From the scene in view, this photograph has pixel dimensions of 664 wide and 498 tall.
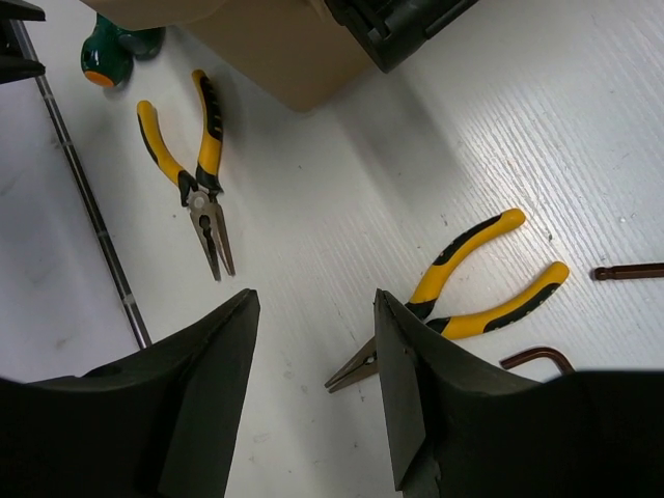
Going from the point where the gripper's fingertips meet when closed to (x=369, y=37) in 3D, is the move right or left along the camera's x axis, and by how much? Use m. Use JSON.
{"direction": "right", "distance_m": 0.018}

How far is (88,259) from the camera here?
0.35m

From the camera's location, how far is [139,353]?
90 mm

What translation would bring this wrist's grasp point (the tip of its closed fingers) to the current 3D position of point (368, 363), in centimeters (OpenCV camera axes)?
(3.0, 5.5, 11.7)

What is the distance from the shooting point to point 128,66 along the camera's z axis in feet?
1.12

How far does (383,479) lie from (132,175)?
12.06 inches

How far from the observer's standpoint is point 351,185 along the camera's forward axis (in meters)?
0.28

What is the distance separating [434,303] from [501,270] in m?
0.05

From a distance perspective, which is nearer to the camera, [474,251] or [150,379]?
[150,379]

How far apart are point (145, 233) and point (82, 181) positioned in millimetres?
87

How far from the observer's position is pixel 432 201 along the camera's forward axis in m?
0.26

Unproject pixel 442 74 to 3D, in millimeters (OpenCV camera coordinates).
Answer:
(72, -118, 264)

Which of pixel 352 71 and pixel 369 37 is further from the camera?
pixel 352 71

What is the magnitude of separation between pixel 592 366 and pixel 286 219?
214 mm

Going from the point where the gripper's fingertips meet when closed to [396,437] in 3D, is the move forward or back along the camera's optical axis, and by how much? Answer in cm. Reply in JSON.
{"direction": "back", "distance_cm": 4.7}

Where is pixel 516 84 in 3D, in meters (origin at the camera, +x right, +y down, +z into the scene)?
(0.114, -0.106, 0.250)

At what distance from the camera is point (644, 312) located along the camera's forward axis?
22.4 centimetres

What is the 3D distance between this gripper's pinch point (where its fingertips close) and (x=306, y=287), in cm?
14.0

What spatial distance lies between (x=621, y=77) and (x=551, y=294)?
132mm

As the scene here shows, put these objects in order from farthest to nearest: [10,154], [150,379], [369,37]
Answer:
[10,154] → [369,37] → [150,379]

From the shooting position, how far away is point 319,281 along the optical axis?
28.6 centimetres

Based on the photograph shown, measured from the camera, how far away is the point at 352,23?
0.13 meters

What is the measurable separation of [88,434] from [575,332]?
25.2 cm

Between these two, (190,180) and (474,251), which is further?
(190,180)

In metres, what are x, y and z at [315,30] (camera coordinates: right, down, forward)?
(-0.008, -0.114, 0.204)

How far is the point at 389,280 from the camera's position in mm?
270

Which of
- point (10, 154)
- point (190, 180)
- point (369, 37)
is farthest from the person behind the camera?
point (10, 154)
